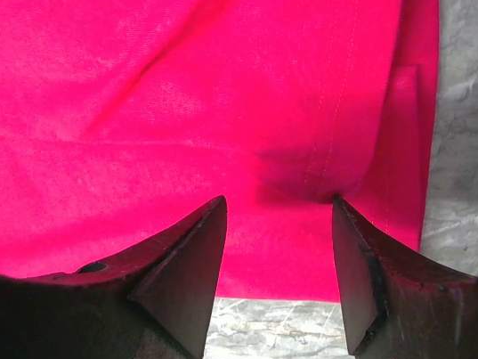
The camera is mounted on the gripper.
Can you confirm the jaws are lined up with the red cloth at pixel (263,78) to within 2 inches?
Yes

